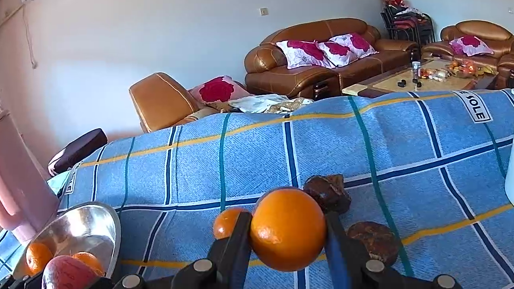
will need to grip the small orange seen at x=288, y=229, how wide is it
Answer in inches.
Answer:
1.3 in
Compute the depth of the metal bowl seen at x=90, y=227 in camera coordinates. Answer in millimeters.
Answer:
241 mm
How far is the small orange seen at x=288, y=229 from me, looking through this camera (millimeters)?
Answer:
97 mm
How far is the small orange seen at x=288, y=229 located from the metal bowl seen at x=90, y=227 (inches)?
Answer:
12.2 in
